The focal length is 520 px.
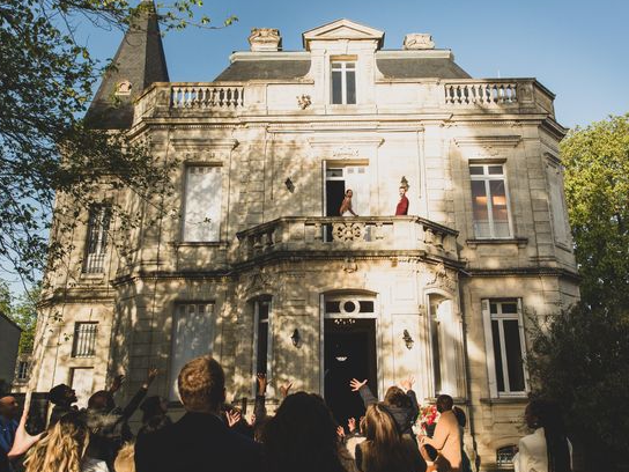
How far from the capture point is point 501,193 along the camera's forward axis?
15.9 meters

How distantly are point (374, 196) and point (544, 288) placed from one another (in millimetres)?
5564

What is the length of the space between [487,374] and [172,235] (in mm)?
9854

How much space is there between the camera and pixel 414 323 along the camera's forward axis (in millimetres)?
12415

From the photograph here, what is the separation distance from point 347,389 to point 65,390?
37.0ft

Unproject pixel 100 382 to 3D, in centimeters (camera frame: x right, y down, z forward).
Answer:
(-670, 457, 1659)

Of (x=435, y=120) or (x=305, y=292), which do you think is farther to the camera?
(x=435, y=120)

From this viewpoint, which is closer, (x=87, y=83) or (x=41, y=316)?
(x=87, y=83)

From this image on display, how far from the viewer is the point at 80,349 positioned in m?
17.2

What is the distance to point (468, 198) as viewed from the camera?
15479 mm

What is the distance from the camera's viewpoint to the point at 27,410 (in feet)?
15.3

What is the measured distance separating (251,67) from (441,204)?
8756 millimetres

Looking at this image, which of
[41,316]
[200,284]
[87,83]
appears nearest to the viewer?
[87,83]

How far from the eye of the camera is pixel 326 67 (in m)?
16.8

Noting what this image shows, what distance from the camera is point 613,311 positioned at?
1187cm

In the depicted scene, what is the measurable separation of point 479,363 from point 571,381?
8.82 feet

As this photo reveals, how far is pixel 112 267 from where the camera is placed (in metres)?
17.3

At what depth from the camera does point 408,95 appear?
1637cm

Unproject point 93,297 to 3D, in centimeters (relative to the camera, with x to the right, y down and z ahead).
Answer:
(-717, 200, 1717)

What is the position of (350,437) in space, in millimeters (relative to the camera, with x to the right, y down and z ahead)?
(557, 3063, 7923)

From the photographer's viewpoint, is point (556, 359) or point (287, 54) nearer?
point (556, 359)

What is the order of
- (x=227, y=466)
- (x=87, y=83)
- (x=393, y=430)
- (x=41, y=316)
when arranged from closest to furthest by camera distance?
(x=227, y=466) < (x=393, y=430) < (x=87, y=83) < (x=41, y=316)

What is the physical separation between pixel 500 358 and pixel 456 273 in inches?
109
